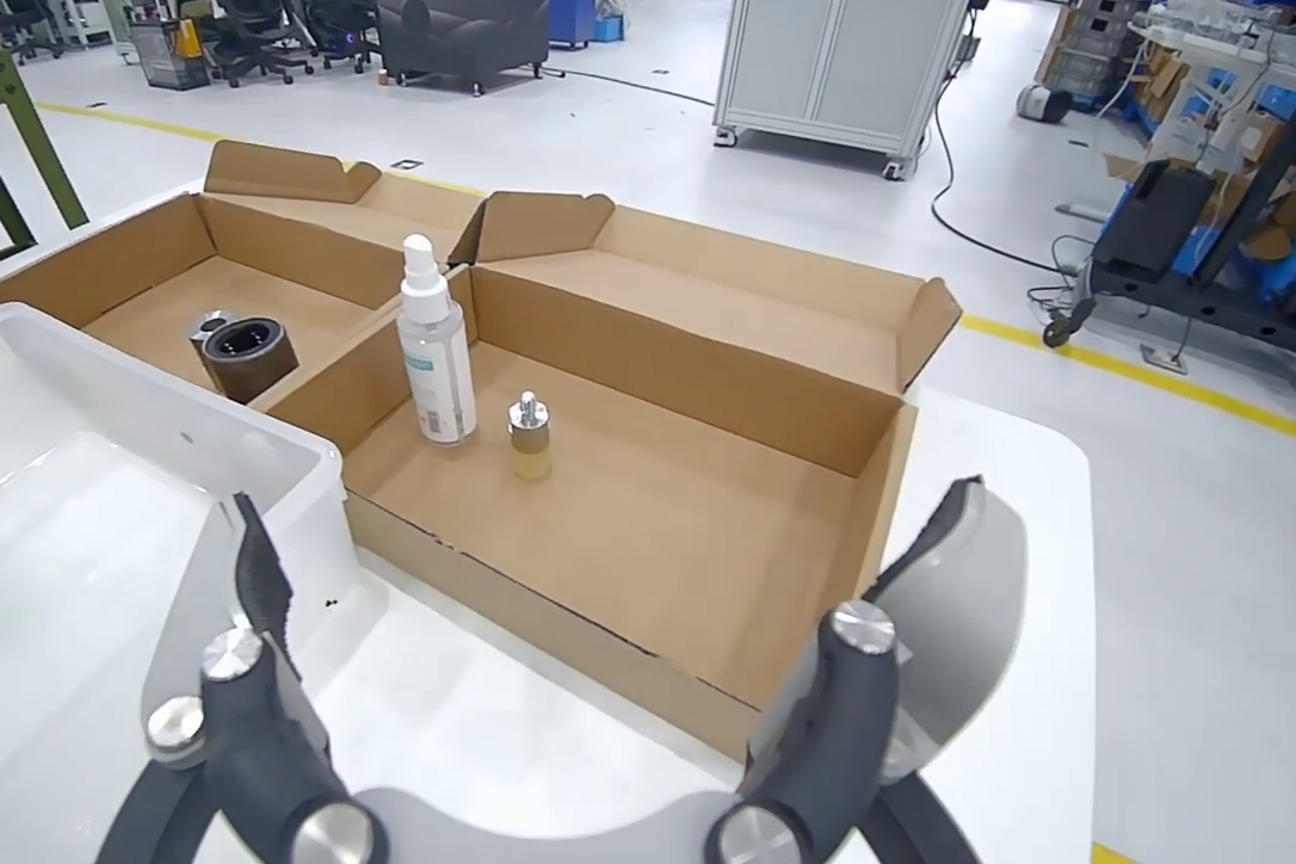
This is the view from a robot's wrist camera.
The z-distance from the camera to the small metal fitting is fourteen inches.
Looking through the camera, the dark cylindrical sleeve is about fourteen inches away.
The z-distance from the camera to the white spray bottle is thirteen inches.
